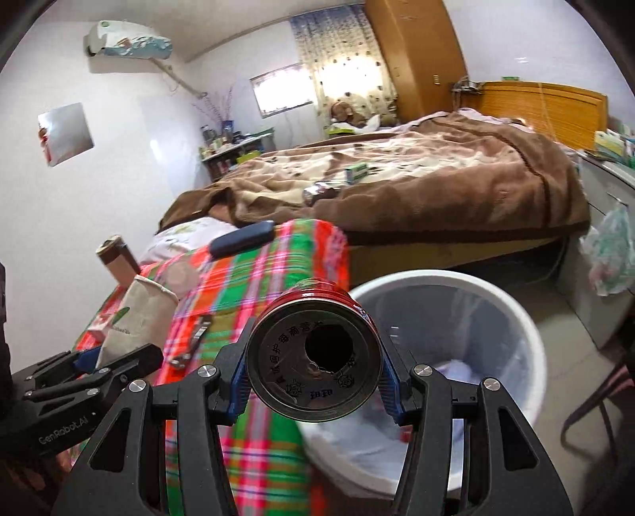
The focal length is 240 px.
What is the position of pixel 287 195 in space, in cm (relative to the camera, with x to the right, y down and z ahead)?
(-8.6, -24.7, 86.1)

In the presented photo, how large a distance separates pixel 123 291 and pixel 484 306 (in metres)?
0.744

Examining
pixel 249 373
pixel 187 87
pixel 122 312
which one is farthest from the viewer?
pixel 187 87

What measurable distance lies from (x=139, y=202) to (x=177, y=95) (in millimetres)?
1351

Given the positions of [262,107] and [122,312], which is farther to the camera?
[262,107]

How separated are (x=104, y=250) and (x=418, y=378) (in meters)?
0.657

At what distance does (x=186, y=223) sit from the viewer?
90.9cm

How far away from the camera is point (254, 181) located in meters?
1.101

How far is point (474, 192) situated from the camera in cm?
53.4

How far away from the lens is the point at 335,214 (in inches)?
24.84

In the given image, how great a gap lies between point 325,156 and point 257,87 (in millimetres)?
1797

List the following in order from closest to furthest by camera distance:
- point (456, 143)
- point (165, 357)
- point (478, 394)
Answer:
point (478, 394) → point (165, 357) → point (456, 143)

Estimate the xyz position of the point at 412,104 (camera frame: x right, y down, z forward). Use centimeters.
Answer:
(89.4, -139.5, 168.3)

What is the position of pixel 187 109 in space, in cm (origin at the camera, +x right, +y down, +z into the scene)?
(-132.0, -163.5, 197.9)

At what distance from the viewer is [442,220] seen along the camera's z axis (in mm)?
562

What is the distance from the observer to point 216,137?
7.767 ft

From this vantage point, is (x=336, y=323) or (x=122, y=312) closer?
(x=336, y=323)

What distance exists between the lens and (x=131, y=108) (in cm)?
123.0

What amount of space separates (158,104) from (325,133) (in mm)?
1746

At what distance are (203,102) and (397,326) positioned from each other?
298.0cm

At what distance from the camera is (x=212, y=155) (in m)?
2.223

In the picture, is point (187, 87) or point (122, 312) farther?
point (187, 87)

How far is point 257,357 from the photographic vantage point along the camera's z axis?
0.089 meters
